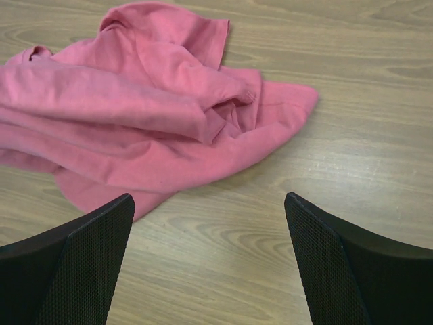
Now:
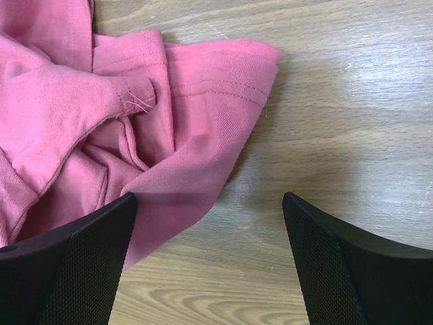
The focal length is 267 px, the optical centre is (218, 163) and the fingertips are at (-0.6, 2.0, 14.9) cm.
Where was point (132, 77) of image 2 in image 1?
[246, 86]
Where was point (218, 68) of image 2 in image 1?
[289, 93]
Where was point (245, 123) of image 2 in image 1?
[303, 120]
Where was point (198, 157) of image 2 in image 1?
[275, 130]
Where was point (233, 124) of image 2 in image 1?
[297, 119]
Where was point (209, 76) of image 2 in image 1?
[285, 96]
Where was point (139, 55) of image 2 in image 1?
[247, 79]
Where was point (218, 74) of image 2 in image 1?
[290, 96]
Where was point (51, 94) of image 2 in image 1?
[212, 78]
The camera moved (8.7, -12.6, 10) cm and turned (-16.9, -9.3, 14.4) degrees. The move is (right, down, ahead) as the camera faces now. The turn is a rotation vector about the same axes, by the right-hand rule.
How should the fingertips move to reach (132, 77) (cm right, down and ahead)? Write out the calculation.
Same point in image 1: (246, 86)
Lens distortion: small
Without the rotation = (246, 86) rotated by (16.9, 9.3, -14.4) degrees = (263, -25)
Shift in x = 263 - 132 = 131 px
Pixels from centre = 263 - 218 = 45 px
Depth = (focal length * move right - pixels from centre * move ahead) / shift = (267 * 8.7 - 45 * 10) / 131 = (2322.9 - 450) / 131 = 1872.9 / 131 = 14.3 cm
Right of the camera = (x - centre x) * depth / focal length = (132 - 218) * 14.3 / 267 = -4.6 cm
Down from the camera = (y - centre y) * depth / focal length = (77 - 163) * 14.3 / 267 = -4.6 cm
Offset = (right, down, depth) - fingertips = (-4.6, -4.6, 14.3) - (-0.6, 2.0, 14.9) = (-4.0, -6.6, -0.6) cm
Would the fingertips close on that exact spot? no
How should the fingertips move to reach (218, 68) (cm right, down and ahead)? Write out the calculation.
Same point in image 1: (289, 93)
Lens distortion: small
Without the rotation = (289, 93) rotated by (16.9, 9.3, -14.4) degrees = (317, -34)
Shift in y = -34 - 68 = -102 px
Pixels from centre = -34 - 163 = -197 px
Depth = (focal length * move down - pixels from centre * move ahead) / shift = (267 * (-12.6) - (-197) * 10) / (-102) = (-3364.2 - (-1970)) / (-102) = -1394.2 / (-102) = 13.7 cm
Right of the camera = (x - centre x) * depth / focal length = (218 - 218) * 13.7 / 267 = 0.0 cm
Down from the camera = (y - centre y) * depth / focal length = (68 - 163) * 13.7 / 267 = -4.9 cm
Offset = (right, down, depth) - fingertips = (0.0, -4.9, 13.7) - (-0.6, 2.0, 14.9) = (0.6, -6.9, -1.2) cm
Would the fingertips close on that exact spot? no
